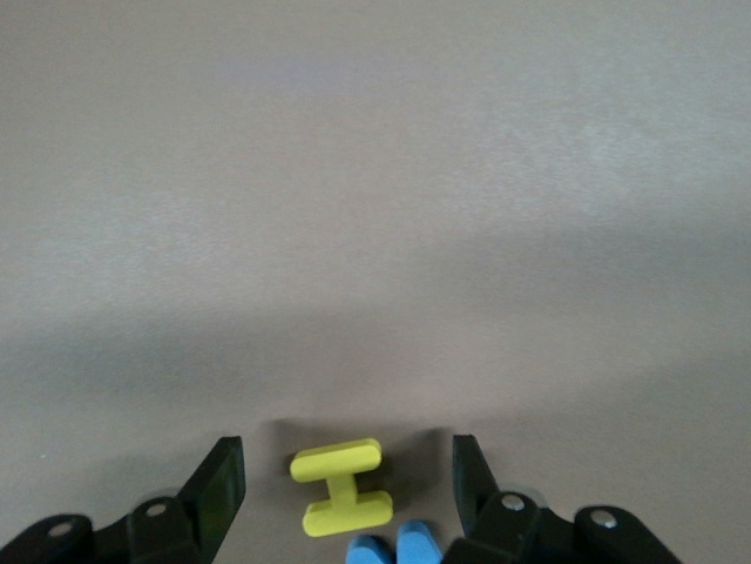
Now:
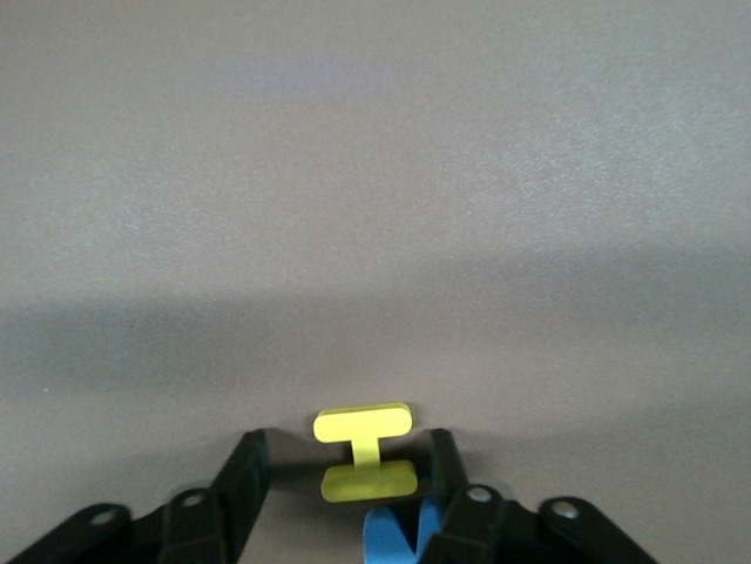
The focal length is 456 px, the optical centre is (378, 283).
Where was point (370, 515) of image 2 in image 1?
[350, 545]
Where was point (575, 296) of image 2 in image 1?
[525, 327]
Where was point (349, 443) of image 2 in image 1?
[324, 481]
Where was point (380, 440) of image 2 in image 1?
[356, 475]
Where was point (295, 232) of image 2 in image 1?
[259, 288]
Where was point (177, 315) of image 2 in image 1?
[158, 373]
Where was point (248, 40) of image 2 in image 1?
[201, 115]
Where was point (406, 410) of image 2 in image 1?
[378, 447]
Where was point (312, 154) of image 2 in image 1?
[269, 215]
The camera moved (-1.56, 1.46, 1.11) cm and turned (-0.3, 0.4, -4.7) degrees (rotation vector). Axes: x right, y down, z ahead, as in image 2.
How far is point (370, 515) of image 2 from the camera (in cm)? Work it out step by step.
Match in image 1: (350, 545)
Lens distortion: small
Corrected for the turn = (350, 545) rotated by (0.3, -0.4, 4.7) degrees = (326, 539)
Shift in x = 326 - 370 = -44 px
Pixels from centre = 326 - 378 = -52 px
Depth = (focal length * move right - pixels from centre * move ahead) / shift = (456 * (-1.56) - (-52) * 1.11) / (-44) = (-711.36 - (-57.72)) / (-44) = -653.64 / (-44) = 14.9 cm
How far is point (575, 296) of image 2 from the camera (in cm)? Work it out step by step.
Match in image 1: (525, 327)
Lens distortion: small
Corrected for the turn = (525, 327) rotated by (0.3, -0.4, 4.7) degrees = (517, 336)
Shift in x = 517 - 575 = -58 px
Pixels from centre = 517 - 378 = 139 px
Depth = (focal length * move right - pixels from centre * move ahead) / shift = (456 * (-1.56) - 139 * 1.11) / (-58) = (-711.36 - 154.29) / (-58) = -865.65 / (-58) = 14.9 cm
